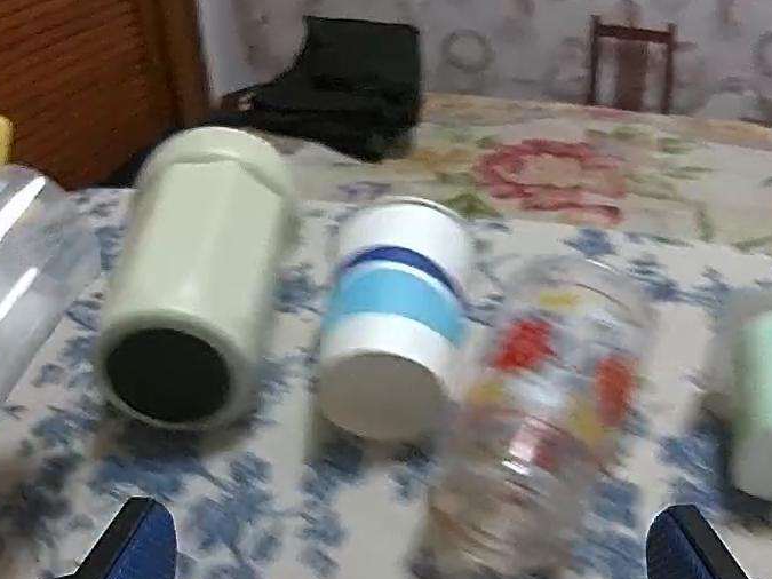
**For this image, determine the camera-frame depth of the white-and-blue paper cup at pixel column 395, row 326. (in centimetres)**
roughly 25.5 centimetres

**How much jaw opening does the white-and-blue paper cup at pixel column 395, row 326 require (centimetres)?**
roughly 5.4 centimetres

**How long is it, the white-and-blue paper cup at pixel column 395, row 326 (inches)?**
roughly 4.1 inches

